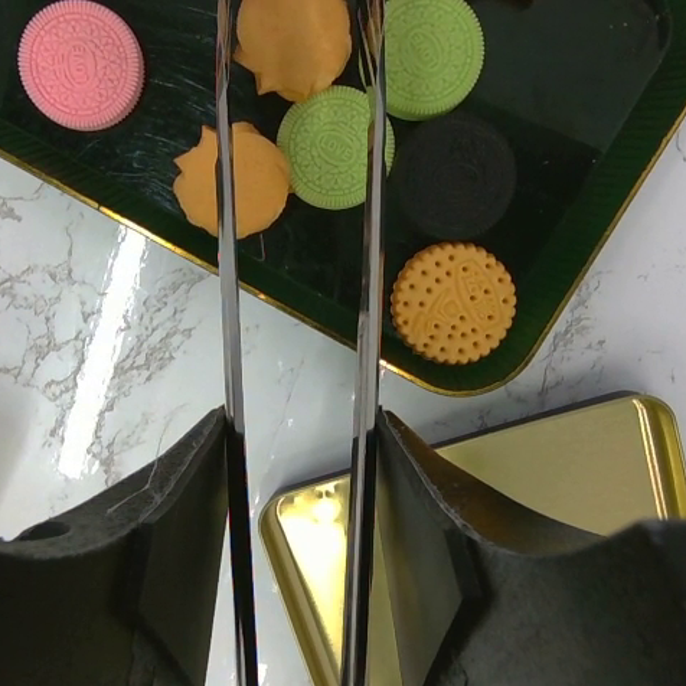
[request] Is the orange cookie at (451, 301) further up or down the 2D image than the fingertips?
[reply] up
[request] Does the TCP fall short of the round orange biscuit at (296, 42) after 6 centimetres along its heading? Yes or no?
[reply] yes
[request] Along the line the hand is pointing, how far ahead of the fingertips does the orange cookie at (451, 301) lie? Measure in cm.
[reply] about 7.2 centimetres
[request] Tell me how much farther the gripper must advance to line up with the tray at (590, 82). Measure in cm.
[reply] about 13.4 centimetres
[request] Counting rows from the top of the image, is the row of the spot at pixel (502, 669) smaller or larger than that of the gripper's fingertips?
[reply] larger
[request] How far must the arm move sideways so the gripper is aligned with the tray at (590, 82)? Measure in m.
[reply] right: 0.111 metres
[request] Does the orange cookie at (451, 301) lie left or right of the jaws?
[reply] right
